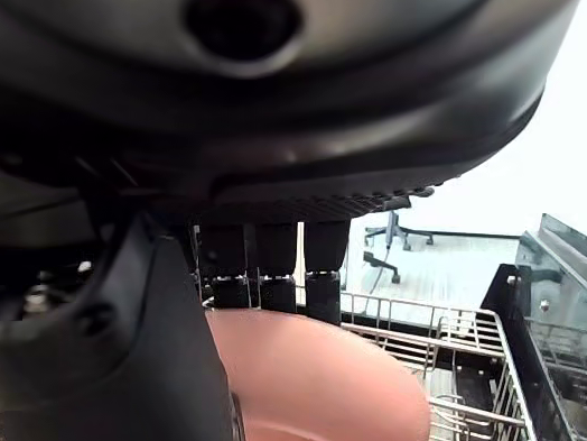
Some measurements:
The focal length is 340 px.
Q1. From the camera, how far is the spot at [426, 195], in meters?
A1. About 0.102 m from the camera.

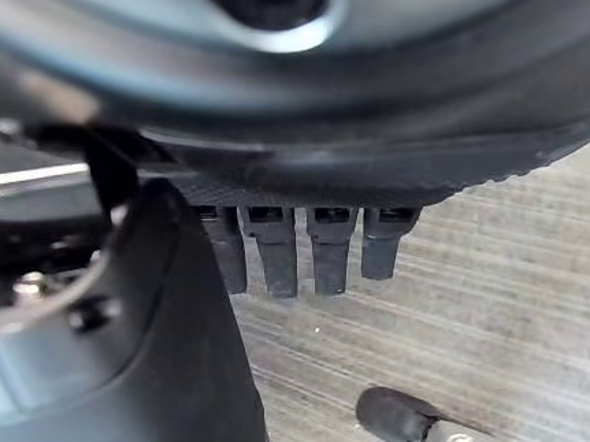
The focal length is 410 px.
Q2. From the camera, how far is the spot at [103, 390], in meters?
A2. About 0.054 m from the camera.

